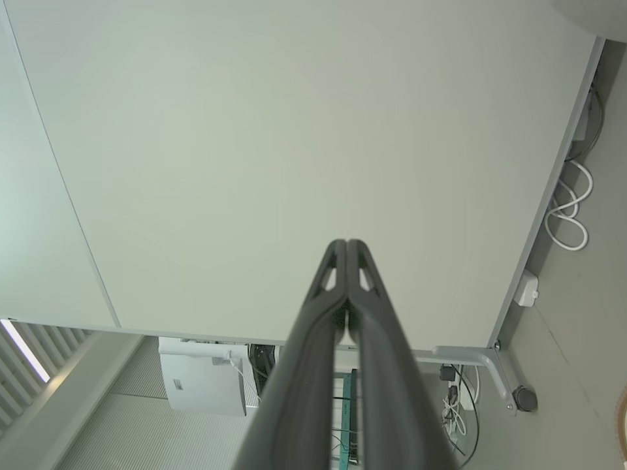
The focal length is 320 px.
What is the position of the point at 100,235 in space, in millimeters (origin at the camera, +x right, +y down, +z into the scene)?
(-560, 1, 897)

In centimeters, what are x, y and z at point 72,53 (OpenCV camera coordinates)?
(-48.1, -36.3, 66.4)

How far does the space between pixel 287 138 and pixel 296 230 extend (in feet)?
0.756

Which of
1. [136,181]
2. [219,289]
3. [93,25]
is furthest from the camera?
[219,289]

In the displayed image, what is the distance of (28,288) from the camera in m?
1.031

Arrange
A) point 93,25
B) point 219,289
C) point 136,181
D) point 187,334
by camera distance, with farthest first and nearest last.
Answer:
point 187,334
point 219,289
point 136,181
point 93,25

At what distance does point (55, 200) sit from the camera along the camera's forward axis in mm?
853

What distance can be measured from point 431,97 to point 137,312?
1.020 m

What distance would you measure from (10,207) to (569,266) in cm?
141.6

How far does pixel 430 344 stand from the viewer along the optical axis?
3.203 feet

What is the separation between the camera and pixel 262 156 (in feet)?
2.401

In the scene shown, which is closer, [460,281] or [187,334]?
[460,281]

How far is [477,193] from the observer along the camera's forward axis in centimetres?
70.7

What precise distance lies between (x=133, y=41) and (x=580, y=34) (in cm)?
85.0

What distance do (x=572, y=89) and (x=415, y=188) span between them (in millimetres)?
371

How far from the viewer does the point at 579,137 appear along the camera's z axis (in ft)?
2.120

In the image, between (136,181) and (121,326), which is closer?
(136,181)

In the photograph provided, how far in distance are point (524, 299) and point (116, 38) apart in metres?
1.152

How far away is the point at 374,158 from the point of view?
2.295 feet

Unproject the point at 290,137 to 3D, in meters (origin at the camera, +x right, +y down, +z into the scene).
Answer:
(-0.050, -0.212, 0.701)

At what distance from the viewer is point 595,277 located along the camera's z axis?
60.2 cm

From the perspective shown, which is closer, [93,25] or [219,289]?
[93,25]

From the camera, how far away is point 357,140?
0.684 meters
